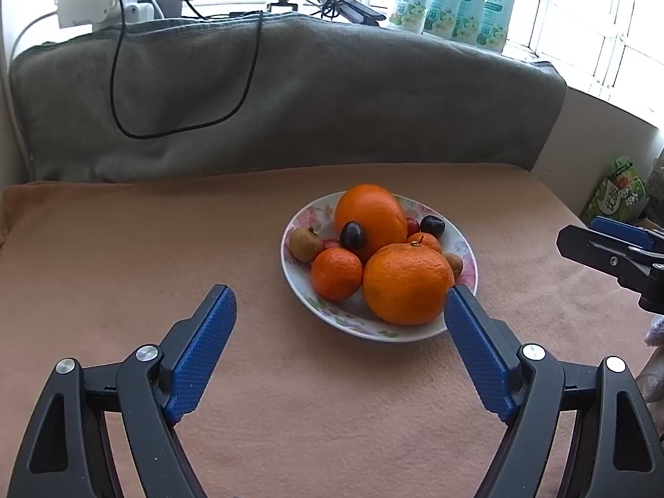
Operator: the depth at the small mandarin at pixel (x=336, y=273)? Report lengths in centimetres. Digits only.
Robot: 23
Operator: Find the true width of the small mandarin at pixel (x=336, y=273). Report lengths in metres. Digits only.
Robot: 0.04
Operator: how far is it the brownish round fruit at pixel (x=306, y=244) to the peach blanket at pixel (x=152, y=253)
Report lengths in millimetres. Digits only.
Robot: 160
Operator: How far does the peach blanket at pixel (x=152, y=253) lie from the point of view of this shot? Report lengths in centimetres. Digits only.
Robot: 27
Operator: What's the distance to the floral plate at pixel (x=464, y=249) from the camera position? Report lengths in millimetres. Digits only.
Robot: 289
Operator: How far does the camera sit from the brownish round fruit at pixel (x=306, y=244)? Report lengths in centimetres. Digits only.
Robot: 25
